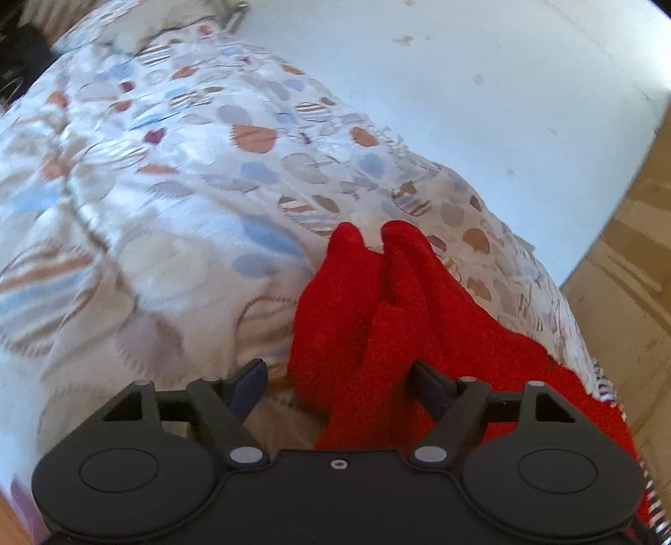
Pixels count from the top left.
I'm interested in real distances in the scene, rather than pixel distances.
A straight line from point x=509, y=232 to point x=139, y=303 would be 85 centimetres long.
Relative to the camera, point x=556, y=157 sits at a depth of 117 centimetres.
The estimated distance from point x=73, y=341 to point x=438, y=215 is 56 centimetres.
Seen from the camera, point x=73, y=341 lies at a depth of 11 centimetres.
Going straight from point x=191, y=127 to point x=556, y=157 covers 158 centimetres.
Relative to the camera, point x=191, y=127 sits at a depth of 34 centimetres.
